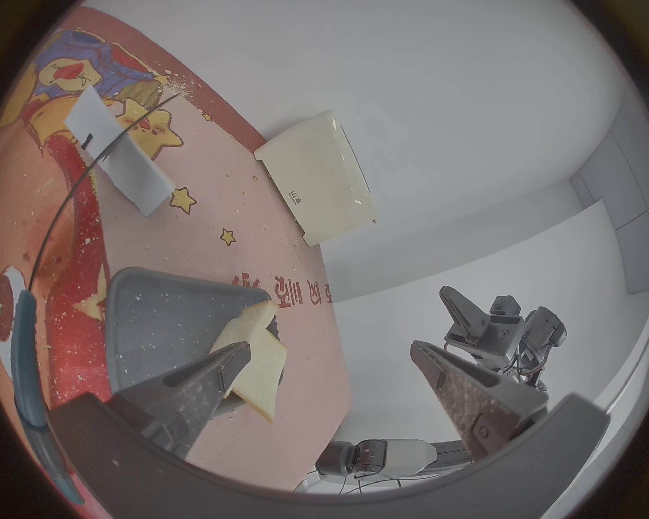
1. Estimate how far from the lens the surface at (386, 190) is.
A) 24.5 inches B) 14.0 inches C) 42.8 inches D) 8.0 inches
A)
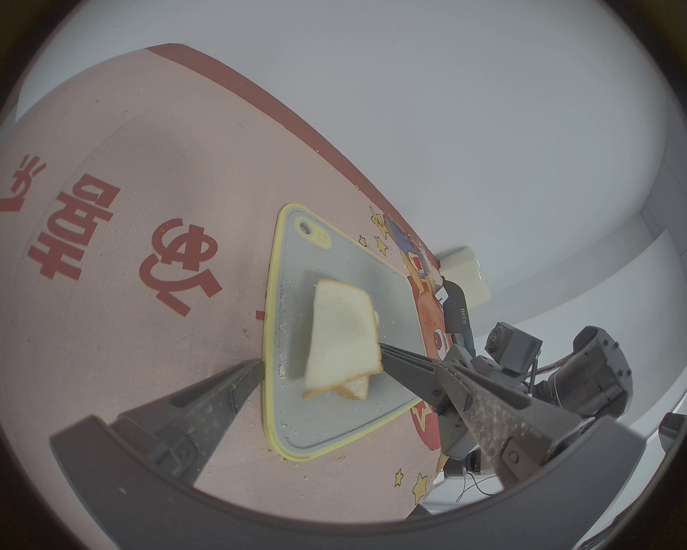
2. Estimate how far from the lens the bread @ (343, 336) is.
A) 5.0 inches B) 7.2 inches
A)
